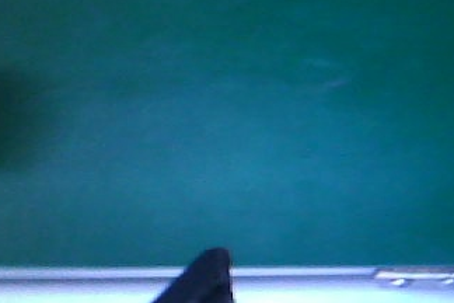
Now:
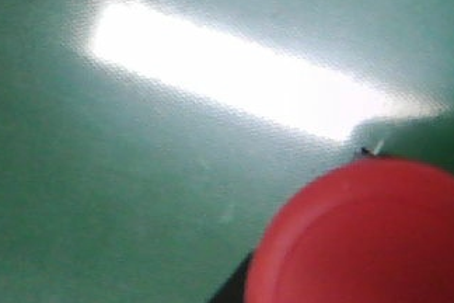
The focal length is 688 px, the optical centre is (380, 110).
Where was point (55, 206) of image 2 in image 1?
out of view
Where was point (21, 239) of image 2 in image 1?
out of view
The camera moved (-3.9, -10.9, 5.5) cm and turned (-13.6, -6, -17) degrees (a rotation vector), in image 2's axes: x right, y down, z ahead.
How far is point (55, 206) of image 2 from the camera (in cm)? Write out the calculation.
Same point in image 1: out of view, so can't triangulate
Depth by eye ≈ 17.4 cm
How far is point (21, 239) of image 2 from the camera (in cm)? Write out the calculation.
Same point in image 1: out of view, so can't triangulate
Depth by eye ≈ 17.4 cm
